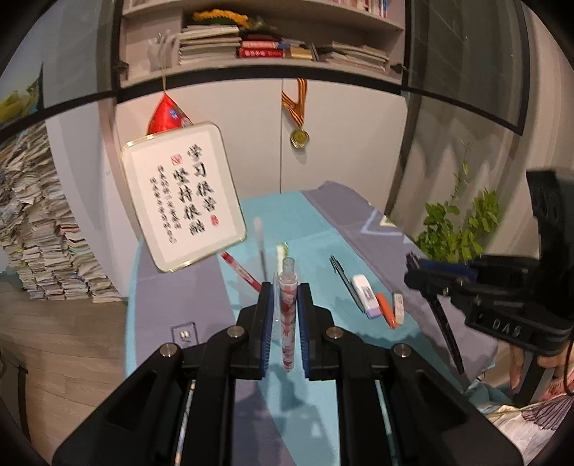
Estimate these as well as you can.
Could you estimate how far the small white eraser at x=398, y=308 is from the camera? Roughly 304mm from the viewpoint.
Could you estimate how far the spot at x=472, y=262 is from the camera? Roughly 138mm from the viewpoint.
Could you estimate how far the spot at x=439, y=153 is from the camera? Roughly 700mm from the viewpoint.
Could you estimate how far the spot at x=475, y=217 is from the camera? Roughly 559mm from the viewpoint.
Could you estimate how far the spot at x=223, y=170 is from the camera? Roughly 387mm from the viewpoint.
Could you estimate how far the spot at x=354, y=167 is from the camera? Roughly 816mm from the viewpoint.
